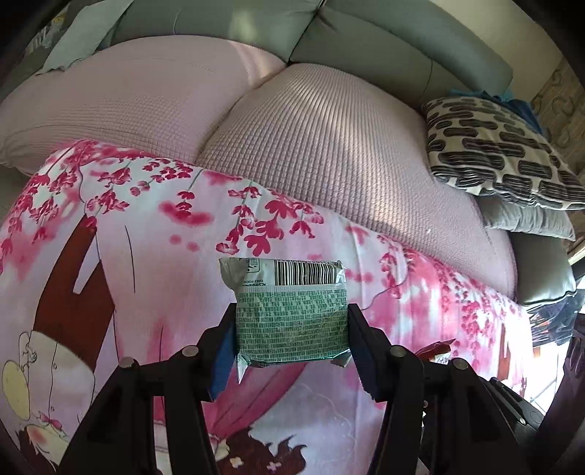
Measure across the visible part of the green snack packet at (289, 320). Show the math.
Real size ≈ 5.0 cm
Edge pixels: (280, 259), (296, 362)
Apparent size = √((296 − 280)² + (362 − 259)²) = 104 px
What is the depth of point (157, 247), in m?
0.155
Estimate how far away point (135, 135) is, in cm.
21.8
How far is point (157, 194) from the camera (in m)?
0.175
